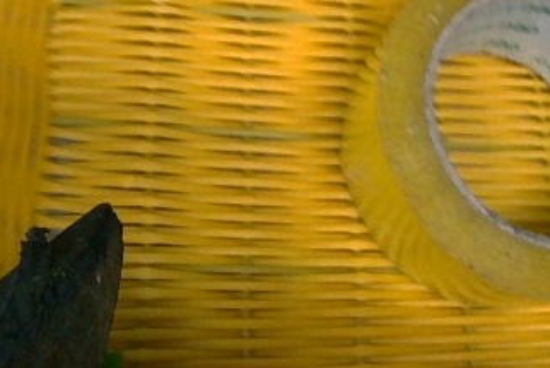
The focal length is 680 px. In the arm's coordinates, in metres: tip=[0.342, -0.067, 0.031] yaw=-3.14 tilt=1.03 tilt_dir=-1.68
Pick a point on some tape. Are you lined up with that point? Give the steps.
Tape: at (537, 127)
Spot straight below the gripper: (286, 356)
Gap right in the picture ≈ 0.089 m
Gap up in the picture ≈ 0.084 m
Picture right, in the arm's axes = (cos(yaw), sin(yaw)) = (cos(-3.14), sin(-3.14)) = (-1.000, -0.002)
Picture up, in the arm's axes = (-sin(yaw), cos(yaw)) = (0.002, -1.000)
Move = gap right × picture right + gap up × picture up = 0.089 × (-1.000, -0.002) + 0.084 × (0.002, -1.000) = (-0.089, -0.084) m
New position = tip + move = (0.342, -0.067) + (-0.089, -0.084) = (0.253, -0.151) m
Length of the move = √((-0.089)² + (-0.084)²) = 0.122 m
Lined up (within 0.02 m)? 0.122 ≥ 0.02, so no
